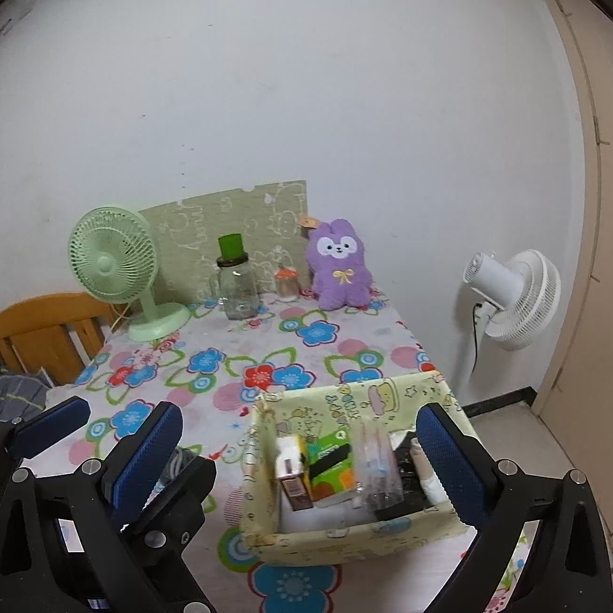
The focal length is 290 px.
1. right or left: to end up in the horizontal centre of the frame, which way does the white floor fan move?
left
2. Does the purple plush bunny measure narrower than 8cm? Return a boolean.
false
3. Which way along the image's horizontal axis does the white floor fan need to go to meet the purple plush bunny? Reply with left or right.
left
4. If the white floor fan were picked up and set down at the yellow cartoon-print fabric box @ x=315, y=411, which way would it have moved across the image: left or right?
left
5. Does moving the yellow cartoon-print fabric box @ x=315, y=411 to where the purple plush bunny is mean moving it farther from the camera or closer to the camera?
farther
